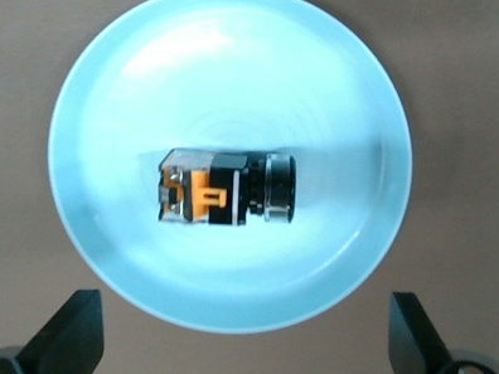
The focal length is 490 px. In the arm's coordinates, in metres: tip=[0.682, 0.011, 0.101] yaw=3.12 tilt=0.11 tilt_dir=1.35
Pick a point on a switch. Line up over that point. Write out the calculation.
Switch: pixel (228, 189)
Spot straight below the gripper: (261, 210)
Gap right in the picture ≈ -0.013 m
Gap up in the picture ≈ 0.023 m
Picture right, in the arm's axes = (cos(yaw), sin(yaw)) = (cos(3.12), sin(3.12)) = (-1.000, 0.022)
Picture up, in the arm's axes = (-sin(yaw), cos(yaw)) = (-0.022, -1.000)
Move = gap right * picture right + gap up * picture up = -0.013 * (-1.000, 0.022) + 0.023 * (-0.022, -1.000) = (0.012, -0.023) m
Goal = tip + move = (0.682, 0.011) + (0.012, -0.023) = (0.694, -0.012) m
Length of the move = sqrt(0.012^2 + (-0.023)^2) = 0.026 m
Lined up already (within 0.02 m)? 0.026 >= 0.02, so no
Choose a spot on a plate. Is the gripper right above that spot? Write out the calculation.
Plate: pixel (121, 78)
Spot straight below the gripper: (261, 210)
Gap right in the picture ≈ -0.069 m
Gap up in the picture ≈ 0.075 m
Picture right, in the arm's axes = (cos(yaw), sin(yaw)) = (cos(3.12), sin(3.12)) = (-1.000, 0.022)
Picture up, in the arm's axes = (-sin(yaw), cos(yaw)) = (-0.022, -1.000)
Move = gap right * picture right + gap up * picture up = -0.069 * (-1.000, 0.022) + 0.075 * (-0.022, -1.000) = (0.067, -0.077) m
Goal = tip + move = (0.682, 0.011) + (0.067, -0.077) = (0.749, -0.066) m
Length of the move = sqrt(0.067^2 + (-0.077)^2) = 0.102 m
Lined up (within 0.02 m)? 0.102 >= 0.02, so no
